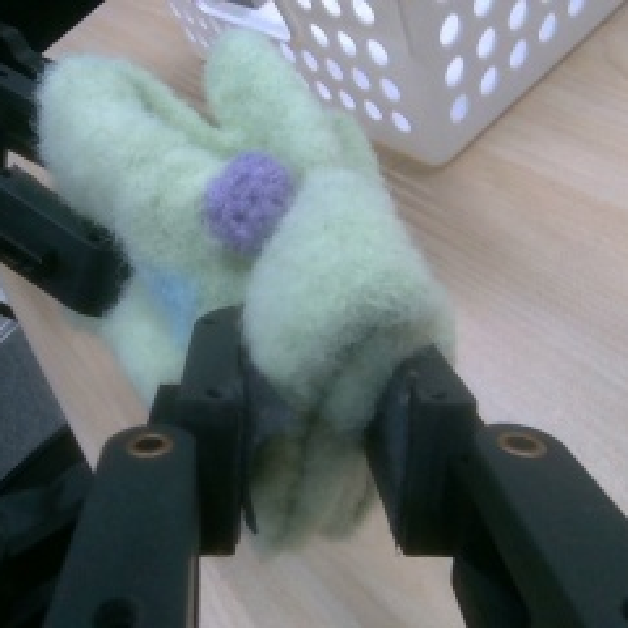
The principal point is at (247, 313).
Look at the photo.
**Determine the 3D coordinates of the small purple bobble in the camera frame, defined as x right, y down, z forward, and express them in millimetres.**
(0, -19, 89)

